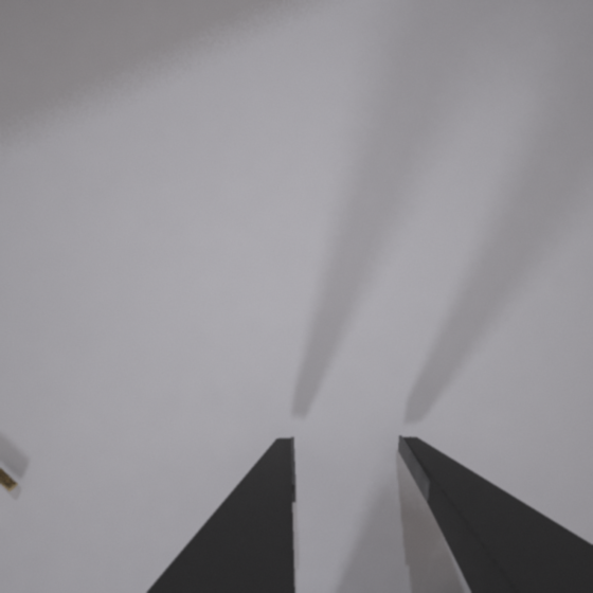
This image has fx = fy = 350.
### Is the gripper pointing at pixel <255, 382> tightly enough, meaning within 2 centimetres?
No

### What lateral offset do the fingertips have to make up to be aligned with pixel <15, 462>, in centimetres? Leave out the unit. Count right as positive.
-10.9

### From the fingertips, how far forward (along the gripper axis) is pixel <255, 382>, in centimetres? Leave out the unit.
1.0

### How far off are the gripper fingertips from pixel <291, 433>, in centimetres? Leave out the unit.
1.8

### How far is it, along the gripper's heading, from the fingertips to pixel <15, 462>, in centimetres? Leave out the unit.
0.5

